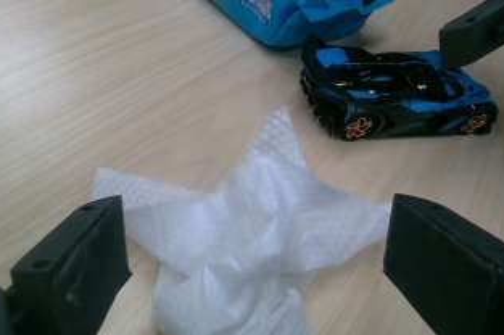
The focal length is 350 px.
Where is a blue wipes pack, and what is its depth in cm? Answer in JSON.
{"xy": [277, 21], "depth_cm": 24.7}
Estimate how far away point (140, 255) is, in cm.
15.6
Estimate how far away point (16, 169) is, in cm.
17.2
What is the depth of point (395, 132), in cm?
22.3
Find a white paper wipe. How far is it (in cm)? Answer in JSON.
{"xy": [242, 240], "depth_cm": 12.4}
